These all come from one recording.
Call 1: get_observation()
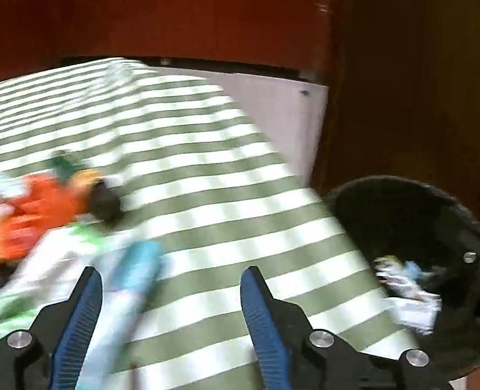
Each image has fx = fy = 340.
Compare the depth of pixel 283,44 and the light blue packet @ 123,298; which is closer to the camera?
The light blue packet @ 123,298 is nearer the lens.
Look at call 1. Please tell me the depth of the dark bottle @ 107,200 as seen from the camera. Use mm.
About 194 mm from the camera.
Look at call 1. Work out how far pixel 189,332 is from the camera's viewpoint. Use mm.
151 mm from the camera.
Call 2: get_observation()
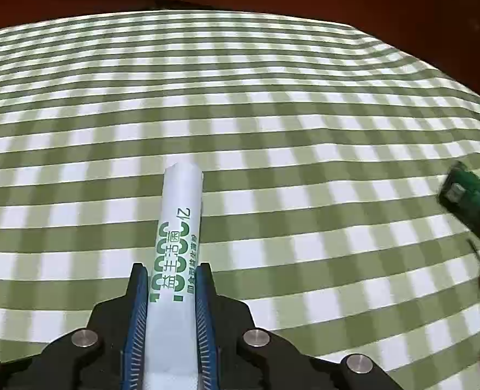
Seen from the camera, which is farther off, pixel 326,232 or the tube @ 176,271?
That would be pixel 326,232.
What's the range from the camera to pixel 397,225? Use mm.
The camera is 169 mm from pixel 397,225.
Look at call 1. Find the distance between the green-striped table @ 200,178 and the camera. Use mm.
It's 229 mm away.
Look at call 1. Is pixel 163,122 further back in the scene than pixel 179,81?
no
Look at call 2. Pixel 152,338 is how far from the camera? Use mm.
110 mm, roughly.
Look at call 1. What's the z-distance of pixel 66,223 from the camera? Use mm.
Roughly 174 mm from the viewpoint.
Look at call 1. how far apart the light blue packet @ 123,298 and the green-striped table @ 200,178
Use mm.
That's roughly 105 mm.
